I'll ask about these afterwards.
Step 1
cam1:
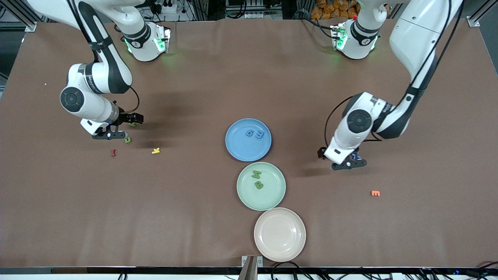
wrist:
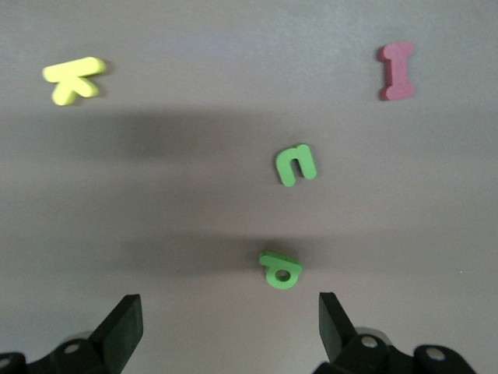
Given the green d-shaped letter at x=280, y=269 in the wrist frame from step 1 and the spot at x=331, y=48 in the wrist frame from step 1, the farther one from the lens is the green d-shaped letter at x=280, y=269 in the wrist frame from step 1.
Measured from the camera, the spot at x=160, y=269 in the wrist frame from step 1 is 8.9 in away.
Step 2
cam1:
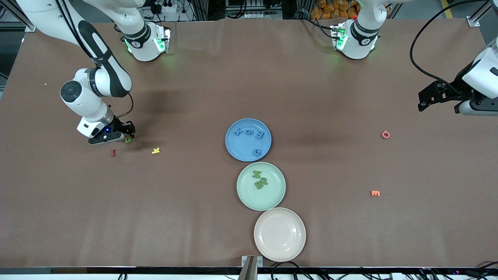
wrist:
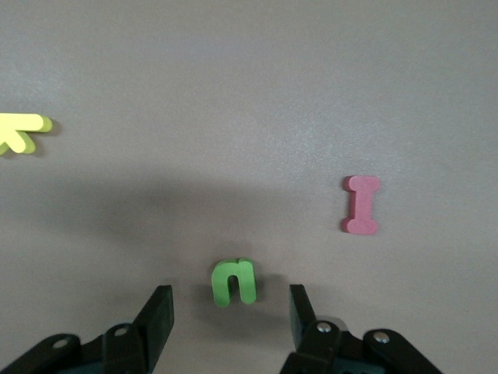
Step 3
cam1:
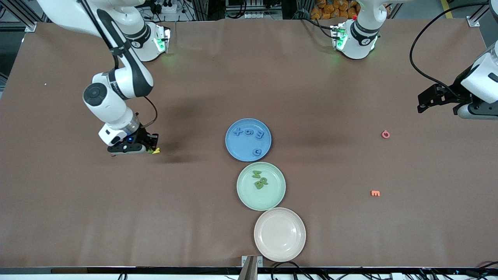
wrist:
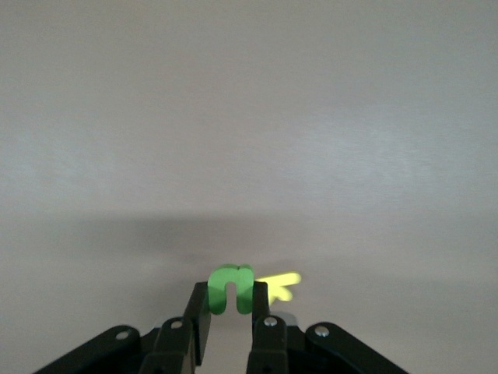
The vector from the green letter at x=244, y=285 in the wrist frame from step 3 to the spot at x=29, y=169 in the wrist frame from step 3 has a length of 8.9 in.
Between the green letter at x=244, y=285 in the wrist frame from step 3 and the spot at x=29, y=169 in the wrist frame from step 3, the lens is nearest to the green letter at x=244, y=285 in the wrist frame from step 3.
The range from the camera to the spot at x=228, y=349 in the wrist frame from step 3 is 9.5 in.
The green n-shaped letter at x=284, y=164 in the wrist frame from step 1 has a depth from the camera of 7.6 in.
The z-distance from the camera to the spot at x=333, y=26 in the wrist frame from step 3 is 9.6 in.
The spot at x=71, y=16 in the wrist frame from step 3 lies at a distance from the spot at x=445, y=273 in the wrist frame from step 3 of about 14.8 in.
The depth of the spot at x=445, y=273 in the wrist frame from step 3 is 9.2 in.
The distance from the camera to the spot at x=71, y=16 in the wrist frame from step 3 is 10.1 in.
